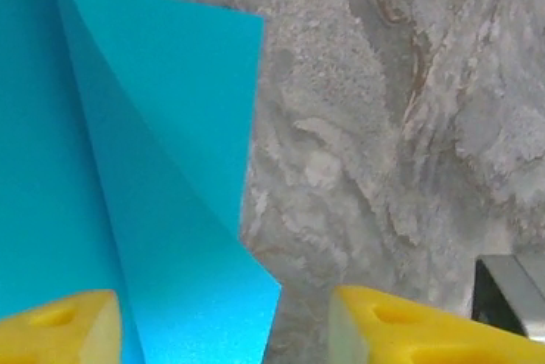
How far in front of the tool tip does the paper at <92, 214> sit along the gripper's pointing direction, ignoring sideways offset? 5.9 cm.
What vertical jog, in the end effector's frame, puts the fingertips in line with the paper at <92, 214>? Down: 2.4 cm.
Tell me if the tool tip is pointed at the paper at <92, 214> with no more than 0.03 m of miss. No.
